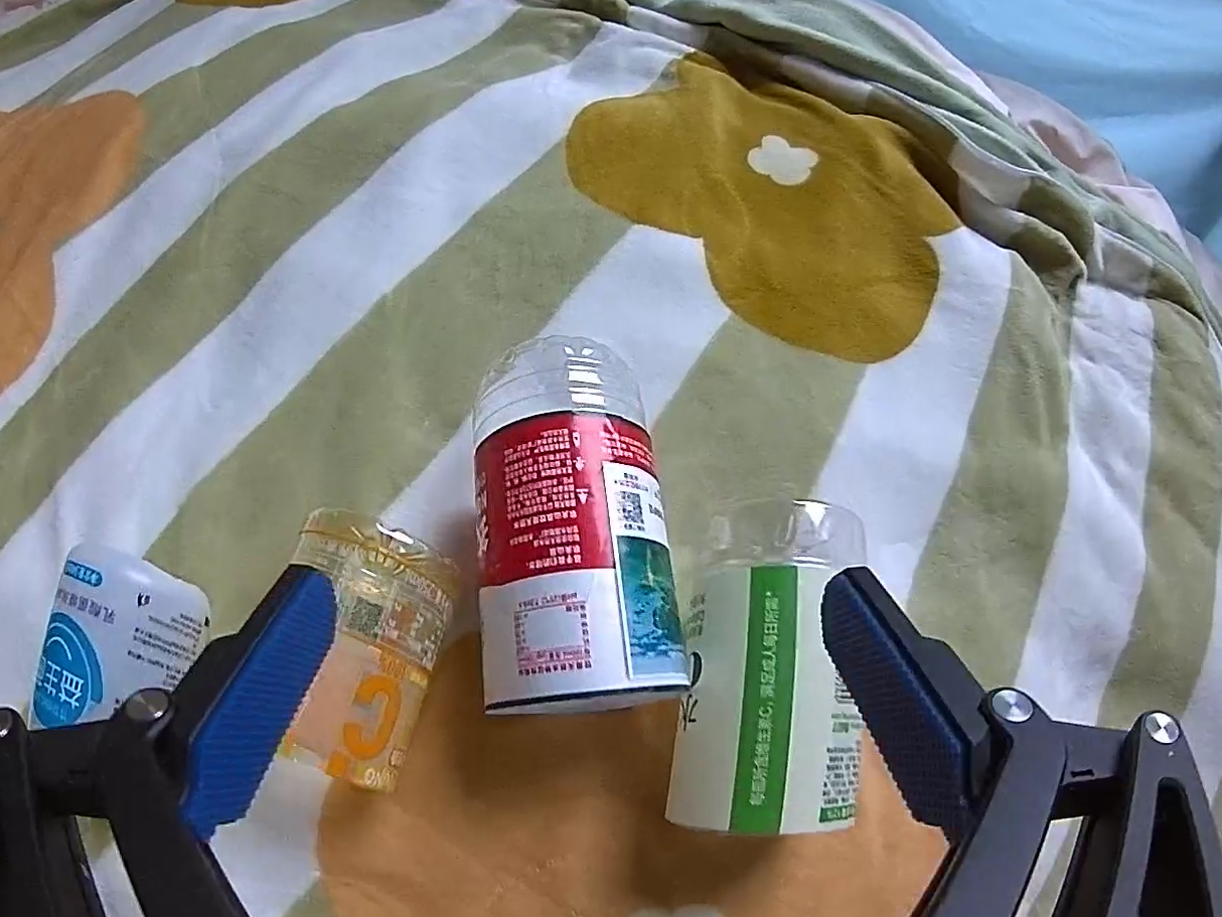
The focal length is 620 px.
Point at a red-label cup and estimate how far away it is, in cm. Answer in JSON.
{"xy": [569, 569], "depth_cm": 17.1}
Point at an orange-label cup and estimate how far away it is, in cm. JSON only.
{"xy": [373, 683], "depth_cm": 15.8}
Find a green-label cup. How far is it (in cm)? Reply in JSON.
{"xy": [768, 683], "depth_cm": 16.0}
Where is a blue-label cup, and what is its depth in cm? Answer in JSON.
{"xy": [108, 645], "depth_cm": 14.3}
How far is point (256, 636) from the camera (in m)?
0.085
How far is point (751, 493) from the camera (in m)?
0.249
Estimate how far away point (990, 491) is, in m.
0.255
